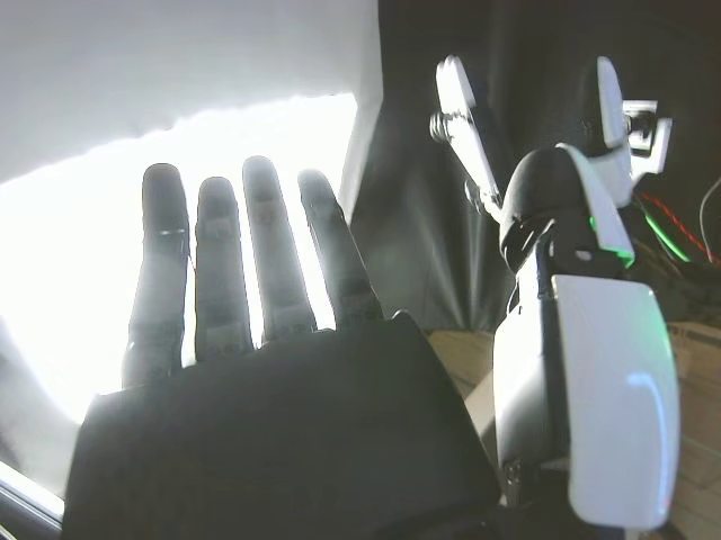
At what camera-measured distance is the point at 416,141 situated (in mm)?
604

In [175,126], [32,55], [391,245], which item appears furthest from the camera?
[391,245]

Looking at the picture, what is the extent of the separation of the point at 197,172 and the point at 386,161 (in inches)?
13.40

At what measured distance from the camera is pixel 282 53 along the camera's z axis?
382 mm

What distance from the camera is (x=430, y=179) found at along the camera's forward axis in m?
0.645

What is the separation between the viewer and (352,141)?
0.551 m

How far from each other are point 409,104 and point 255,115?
0.886 feet

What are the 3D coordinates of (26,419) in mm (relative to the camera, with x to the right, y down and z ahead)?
(-548, 211, 550)

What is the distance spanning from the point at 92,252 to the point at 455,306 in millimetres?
668

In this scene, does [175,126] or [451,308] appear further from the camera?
[451,308]

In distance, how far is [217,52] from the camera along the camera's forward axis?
1.102ft

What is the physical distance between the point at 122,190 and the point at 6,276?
0.131 metres

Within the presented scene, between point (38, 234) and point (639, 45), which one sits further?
point (639, 45)

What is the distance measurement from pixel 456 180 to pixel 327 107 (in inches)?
10.93

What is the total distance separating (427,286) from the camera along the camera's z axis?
2.614 feet

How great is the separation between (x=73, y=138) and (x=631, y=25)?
702mm

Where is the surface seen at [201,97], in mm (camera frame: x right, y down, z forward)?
(-163, -193, 351)

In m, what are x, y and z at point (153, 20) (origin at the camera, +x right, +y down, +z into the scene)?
(-0.177, -0.227, 0.288)

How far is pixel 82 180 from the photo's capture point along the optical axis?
319mm

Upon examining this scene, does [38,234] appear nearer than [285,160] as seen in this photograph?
Yes

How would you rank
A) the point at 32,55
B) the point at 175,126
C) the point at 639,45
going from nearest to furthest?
the point at 32,55, the point at 175,126, the point at 639,45

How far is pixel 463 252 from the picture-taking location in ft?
2.389

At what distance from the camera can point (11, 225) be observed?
0.975 feet
